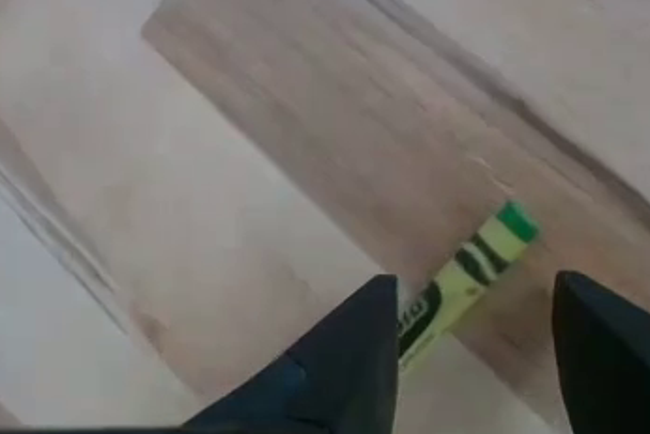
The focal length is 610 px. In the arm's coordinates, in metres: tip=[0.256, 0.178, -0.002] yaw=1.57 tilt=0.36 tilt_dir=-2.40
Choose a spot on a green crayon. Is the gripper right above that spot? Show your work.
Green crayon: at (464, 277)
Going straight down, the gripper lands at: (475, 295)
Gap right in the picture ≈ -0.002 m
Gap up in the picture ≈ 0.003 m
Picture right, in the arm's axes = (cos(yaw), sin(yaw)) = (cos(1.57), sin(1.57)) = (0.001, 1.000)
Picture up, in the arm's axes = (-sin(yaw), cos(yaw)) = (-1.000, 0.001)
Move = gap right × picture right + gap up × picture up = -0.002 × (0.001, 1.000) + 0.003 × (-1.000, 0.001) = (-0.003, -0.002) m
Target = tip + move = (0.256, 0.178) + (-0.003, -0.002) = (0.253, 0.176) m
Distance to move = √((-0.003)² + (-0.002)²) = 0.004 m
Lined up (within 0.02 m)? 0.004 < 0.02, so yes
